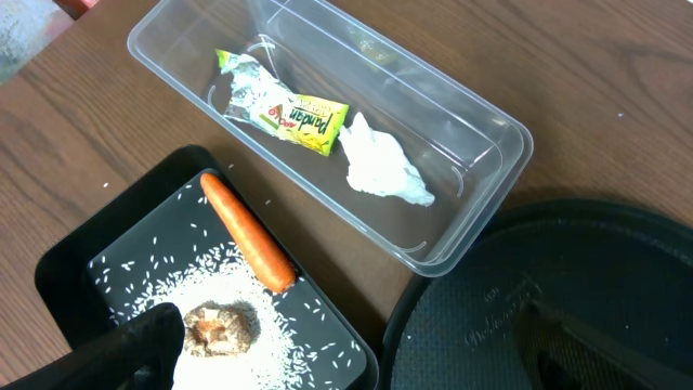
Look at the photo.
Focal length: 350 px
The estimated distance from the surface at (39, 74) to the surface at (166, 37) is 21.5 cm.
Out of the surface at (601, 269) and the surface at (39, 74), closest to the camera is the surface at (601, 269).
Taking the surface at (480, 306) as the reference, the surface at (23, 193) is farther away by 6.4 cm.
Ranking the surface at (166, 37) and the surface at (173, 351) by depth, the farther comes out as the surface at (166, 37).
